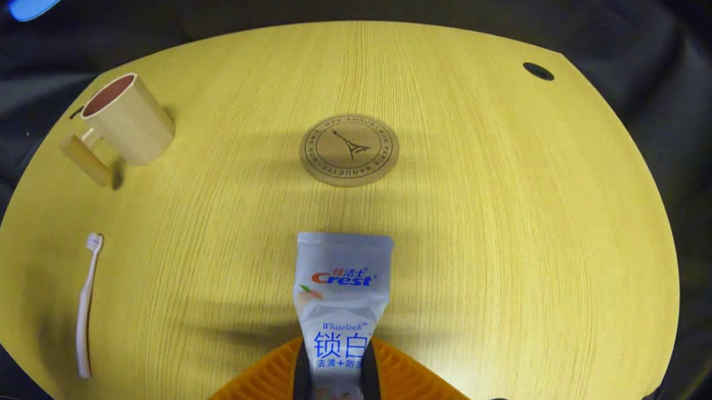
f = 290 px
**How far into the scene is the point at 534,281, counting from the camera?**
18.9 cm

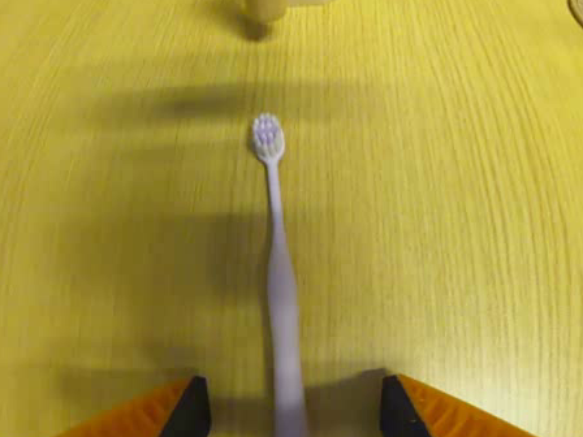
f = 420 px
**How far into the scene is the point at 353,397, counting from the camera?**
14.0 cm

